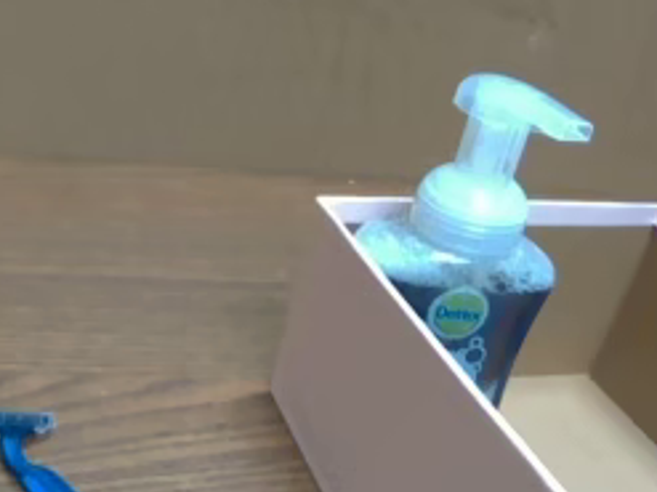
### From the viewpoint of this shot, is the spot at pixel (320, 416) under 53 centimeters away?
Yes.

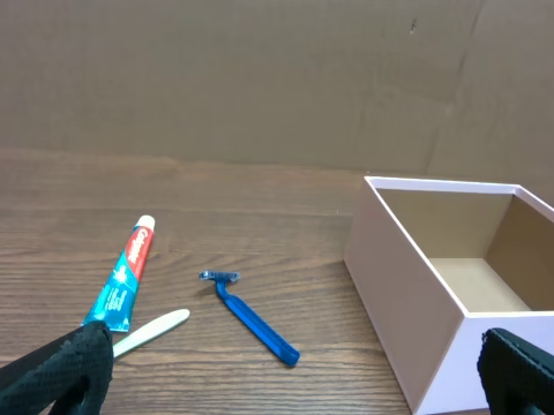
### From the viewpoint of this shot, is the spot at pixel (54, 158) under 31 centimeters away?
No.

